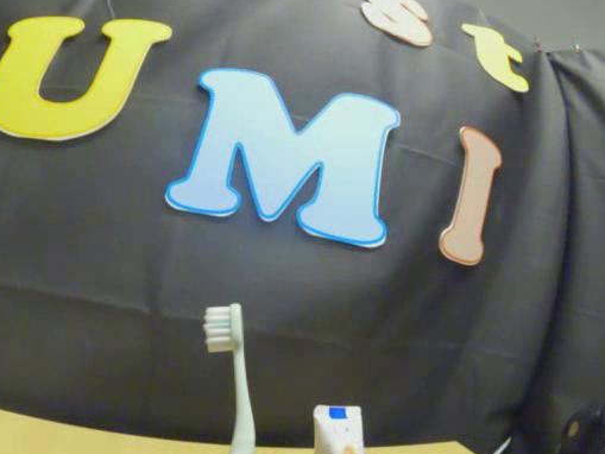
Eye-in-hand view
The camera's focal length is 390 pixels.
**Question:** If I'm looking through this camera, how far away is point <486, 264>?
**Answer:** 0.844 m

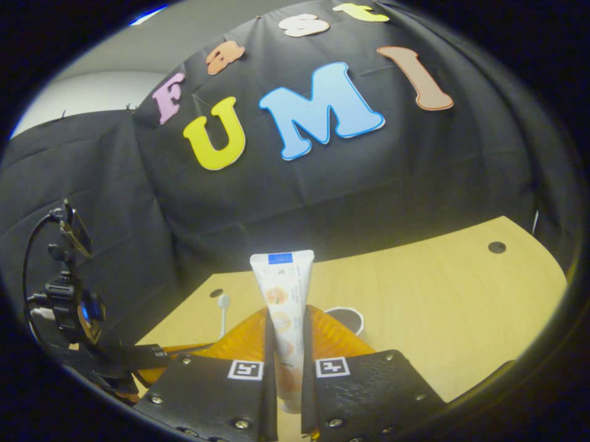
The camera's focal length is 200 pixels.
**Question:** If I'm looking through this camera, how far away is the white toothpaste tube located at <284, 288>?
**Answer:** 0.117 m

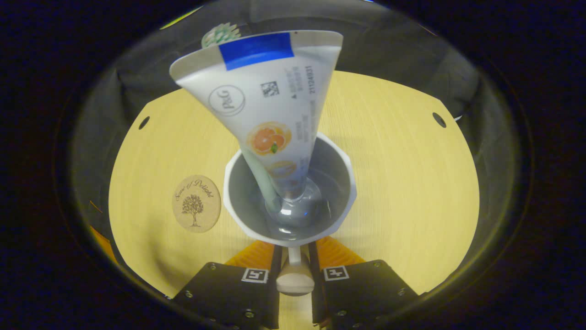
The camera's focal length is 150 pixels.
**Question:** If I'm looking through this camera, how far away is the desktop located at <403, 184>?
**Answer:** 0.154 m

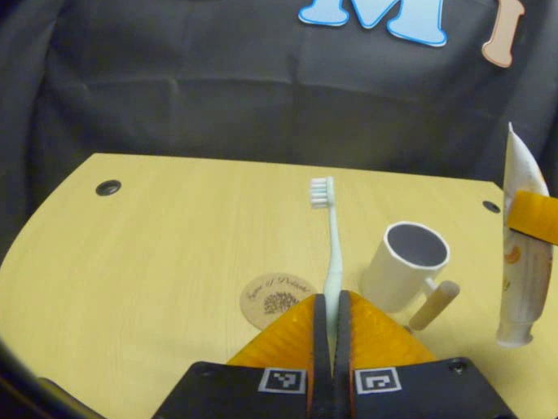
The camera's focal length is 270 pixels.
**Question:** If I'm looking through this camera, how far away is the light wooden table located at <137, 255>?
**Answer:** 0.375 m

